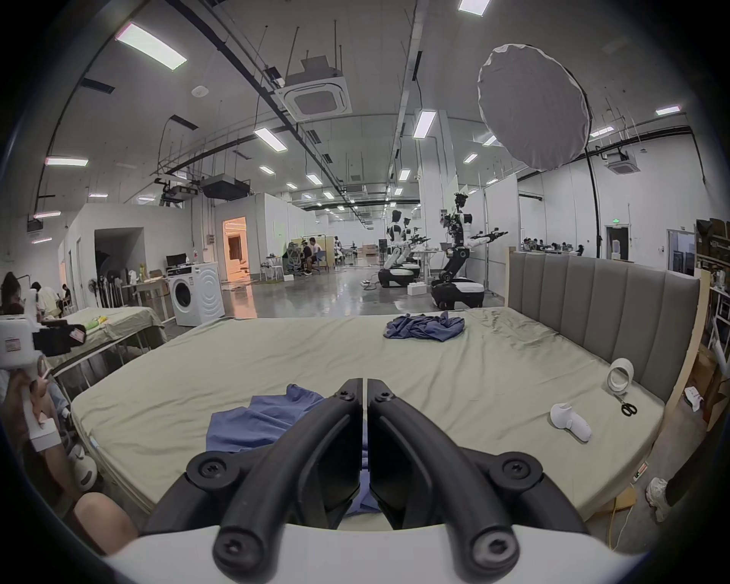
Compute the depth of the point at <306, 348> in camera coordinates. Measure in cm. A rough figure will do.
Around 82 cm.
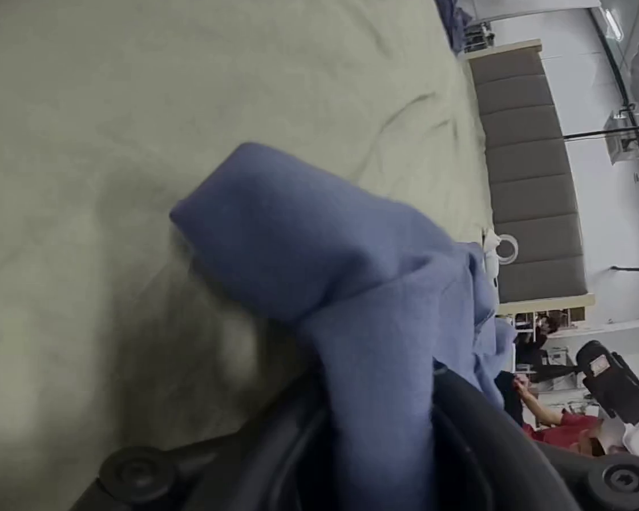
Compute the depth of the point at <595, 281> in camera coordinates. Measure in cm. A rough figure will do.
Around 382 cm.
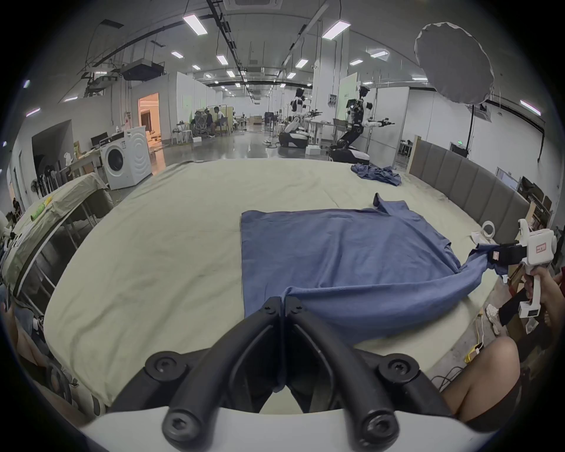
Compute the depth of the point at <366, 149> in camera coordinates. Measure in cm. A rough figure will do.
Around 328 cm.
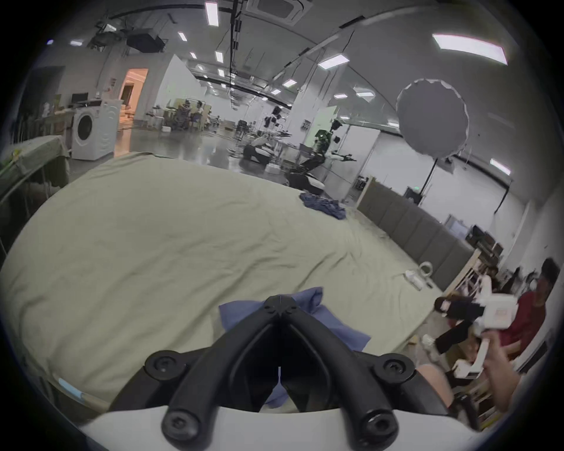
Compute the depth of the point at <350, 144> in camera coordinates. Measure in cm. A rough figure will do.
Around 336 cm.
